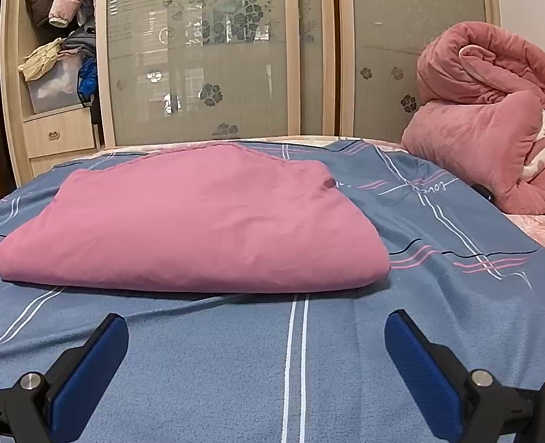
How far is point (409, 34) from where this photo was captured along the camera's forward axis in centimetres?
104.2

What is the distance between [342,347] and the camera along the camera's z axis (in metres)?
0.267

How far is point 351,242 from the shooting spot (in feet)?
1.129

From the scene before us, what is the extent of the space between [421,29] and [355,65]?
1.220ft

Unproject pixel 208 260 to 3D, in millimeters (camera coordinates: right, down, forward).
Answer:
(-67, 41, 317)

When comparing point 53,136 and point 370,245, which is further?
point 53,136

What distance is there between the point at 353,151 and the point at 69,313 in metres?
0.897

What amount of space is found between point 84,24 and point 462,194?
167.5 centimetres

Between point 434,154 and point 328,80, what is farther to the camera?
point 328,80

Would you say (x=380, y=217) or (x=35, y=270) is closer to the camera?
(x=35, y=270)

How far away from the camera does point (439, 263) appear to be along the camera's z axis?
13.87 inches

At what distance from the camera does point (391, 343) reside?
4.29 inches

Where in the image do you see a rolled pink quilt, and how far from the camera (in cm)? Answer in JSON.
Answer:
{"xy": [508, 125], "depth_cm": 58.8}

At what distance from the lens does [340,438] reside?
0.608ft

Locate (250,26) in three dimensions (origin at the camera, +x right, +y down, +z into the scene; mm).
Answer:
(-75, -752, 1022)

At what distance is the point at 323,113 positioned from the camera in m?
1.212

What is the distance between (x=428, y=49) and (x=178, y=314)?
40.94 inches

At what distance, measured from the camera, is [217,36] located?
103.1 cm
